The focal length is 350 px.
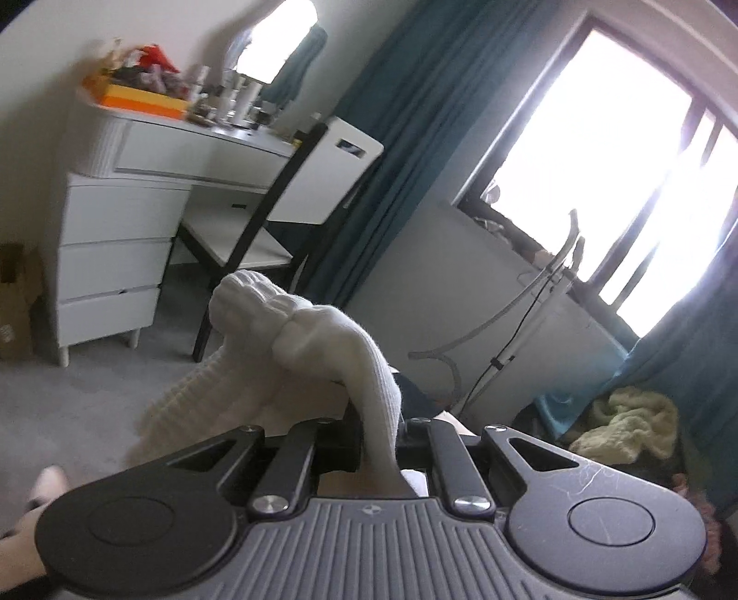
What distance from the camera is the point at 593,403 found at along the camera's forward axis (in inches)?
47.46

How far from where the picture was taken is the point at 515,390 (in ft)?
4.87

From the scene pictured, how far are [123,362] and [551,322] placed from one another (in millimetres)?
1728

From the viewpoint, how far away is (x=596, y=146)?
1.33 metres

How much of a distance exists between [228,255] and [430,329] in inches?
39.14

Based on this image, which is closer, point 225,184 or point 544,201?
point 225,184

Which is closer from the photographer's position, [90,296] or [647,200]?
[90,296]

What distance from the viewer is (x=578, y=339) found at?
1354mm

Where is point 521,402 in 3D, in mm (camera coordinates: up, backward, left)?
(-395, -1475, -696)

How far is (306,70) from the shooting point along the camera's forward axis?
1.25 metres

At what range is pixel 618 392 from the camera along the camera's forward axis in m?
1.16

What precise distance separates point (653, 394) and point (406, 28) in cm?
221.0

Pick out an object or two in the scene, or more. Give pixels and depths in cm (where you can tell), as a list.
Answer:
- ribbed elastic waistband [257,306]
- bright window [600,162]
- chair [309,184]: 102.1 cm

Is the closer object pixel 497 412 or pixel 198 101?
pixel 198 101

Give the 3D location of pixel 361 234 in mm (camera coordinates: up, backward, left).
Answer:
(417, -1683, 57)

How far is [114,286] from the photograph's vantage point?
0.82m

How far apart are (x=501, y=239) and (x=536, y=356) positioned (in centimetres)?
55.9

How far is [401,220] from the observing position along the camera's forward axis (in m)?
1.64
